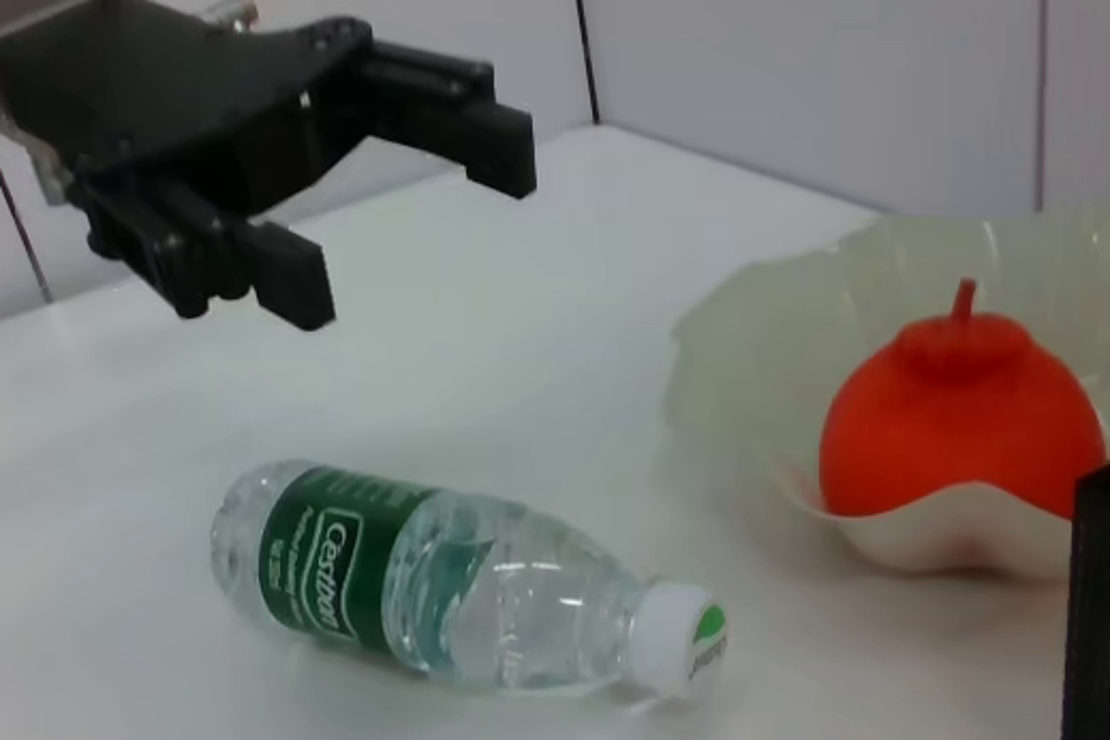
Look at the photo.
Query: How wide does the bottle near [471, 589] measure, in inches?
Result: 2.3in
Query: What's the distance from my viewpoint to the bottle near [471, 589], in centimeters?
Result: 38.9cm
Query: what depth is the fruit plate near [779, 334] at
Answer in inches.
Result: 20.0in
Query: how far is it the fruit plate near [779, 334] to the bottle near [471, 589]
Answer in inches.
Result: 7.6in
